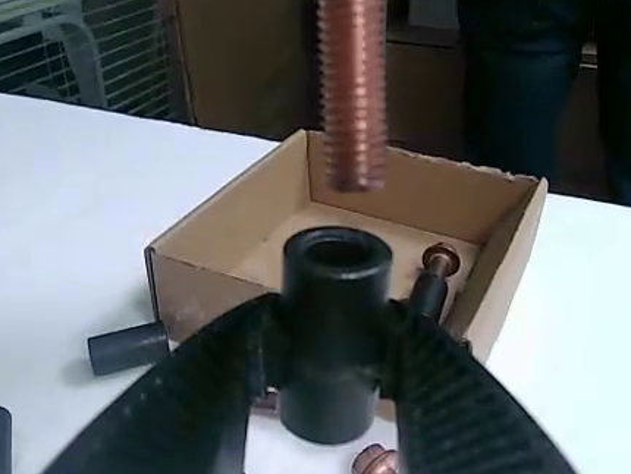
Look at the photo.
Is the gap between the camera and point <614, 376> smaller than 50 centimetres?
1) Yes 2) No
1)
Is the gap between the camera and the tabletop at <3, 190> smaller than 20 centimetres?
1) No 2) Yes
1)
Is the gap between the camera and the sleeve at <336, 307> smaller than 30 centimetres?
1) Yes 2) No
1)
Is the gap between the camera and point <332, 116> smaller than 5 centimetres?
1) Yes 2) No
2)
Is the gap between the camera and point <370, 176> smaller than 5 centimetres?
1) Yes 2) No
2)
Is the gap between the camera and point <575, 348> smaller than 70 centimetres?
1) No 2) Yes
2)
